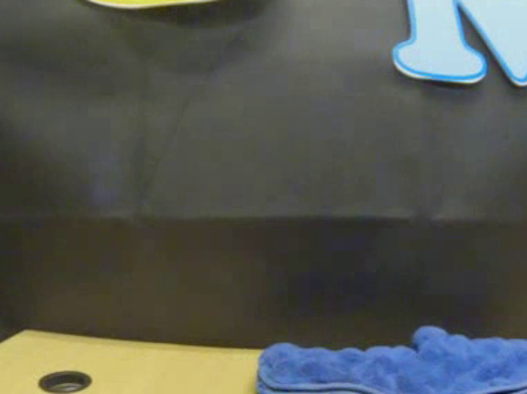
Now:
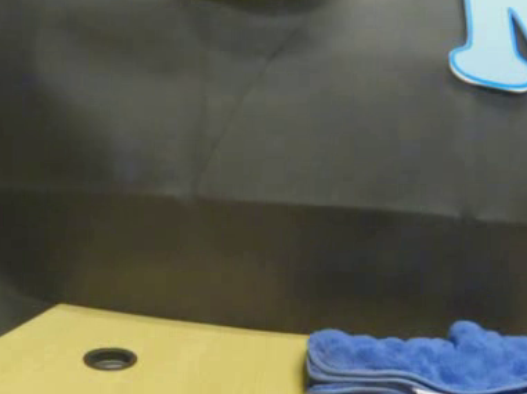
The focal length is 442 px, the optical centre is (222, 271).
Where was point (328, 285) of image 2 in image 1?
[284, 297]
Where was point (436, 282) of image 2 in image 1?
[397, 287]
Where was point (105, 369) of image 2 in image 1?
[60, 392]
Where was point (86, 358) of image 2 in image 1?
[42, 382]
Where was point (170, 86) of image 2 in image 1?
[112, 107]
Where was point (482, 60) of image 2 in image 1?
[427, 53]
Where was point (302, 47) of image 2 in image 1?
[241, 56]
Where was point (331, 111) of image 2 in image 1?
[272, 119]
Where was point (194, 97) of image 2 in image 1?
[135, 116]
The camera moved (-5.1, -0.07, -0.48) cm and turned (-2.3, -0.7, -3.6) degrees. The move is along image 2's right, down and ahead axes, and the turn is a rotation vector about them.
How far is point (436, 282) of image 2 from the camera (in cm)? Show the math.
In image 1: (397, 287)
Lens distortion: too large to triangulate
Depth by eye ≈ 50.8 cm
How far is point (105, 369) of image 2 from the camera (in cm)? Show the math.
In image 1: (60, 392)
Lens distortion: too large to triangulate
Depth by eye ≈ 43.8 cm
